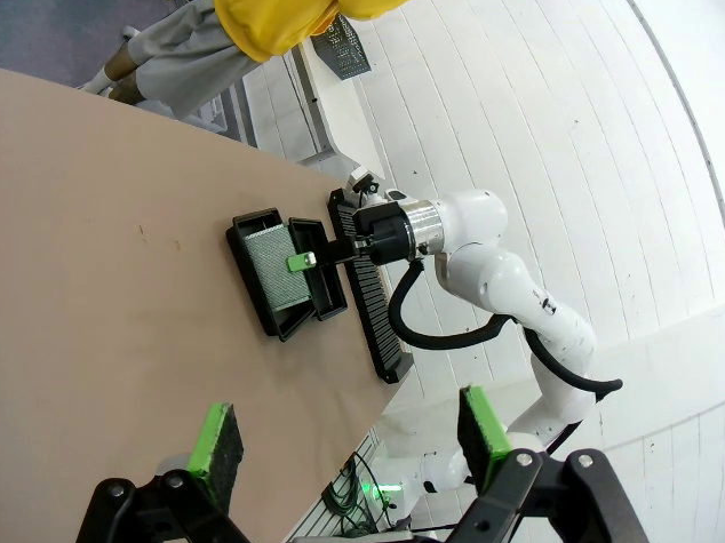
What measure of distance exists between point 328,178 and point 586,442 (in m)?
1.804

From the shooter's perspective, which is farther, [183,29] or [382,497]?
[183,29]

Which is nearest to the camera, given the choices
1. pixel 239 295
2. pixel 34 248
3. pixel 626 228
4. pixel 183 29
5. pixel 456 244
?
pixel 34 248

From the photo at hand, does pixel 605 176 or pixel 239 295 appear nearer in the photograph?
pixel 239 295

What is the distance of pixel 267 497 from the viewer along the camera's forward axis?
18.24 inches

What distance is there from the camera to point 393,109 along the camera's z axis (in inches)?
84.15

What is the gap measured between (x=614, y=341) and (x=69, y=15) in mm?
2999

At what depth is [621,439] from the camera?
169.7 cm

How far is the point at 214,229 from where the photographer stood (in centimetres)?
54.3

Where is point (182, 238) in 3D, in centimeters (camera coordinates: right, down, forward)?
(-22.2, -4.1, 47.7)

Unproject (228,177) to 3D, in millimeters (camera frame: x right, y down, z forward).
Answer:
(-209, -147, 611)

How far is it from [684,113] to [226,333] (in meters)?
2.338

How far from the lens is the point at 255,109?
2498 mm

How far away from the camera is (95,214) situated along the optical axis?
35.6 cm

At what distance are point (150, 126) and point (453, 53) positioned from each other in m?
2.001

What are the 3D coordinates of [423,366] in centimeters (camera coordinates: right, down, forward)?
(32.7, 50.6, 215.1)

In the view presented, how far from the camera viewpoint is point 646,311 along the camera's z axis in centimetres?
172.9

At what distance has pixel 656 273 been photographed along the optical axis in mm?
1714

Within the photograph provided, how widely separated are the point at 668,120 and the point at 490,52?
103.4cm

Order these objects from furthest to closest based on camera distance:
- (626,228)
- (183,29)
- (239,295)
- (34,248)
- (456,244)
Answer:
(626,228) → (183,29) → (456,244) → (239,295) → (34,248)

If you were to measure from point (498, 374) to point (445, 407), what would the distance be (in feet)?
1.104

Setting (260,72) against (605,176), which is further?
(260,72)

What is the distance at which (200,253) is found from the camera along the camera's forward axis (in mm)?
501
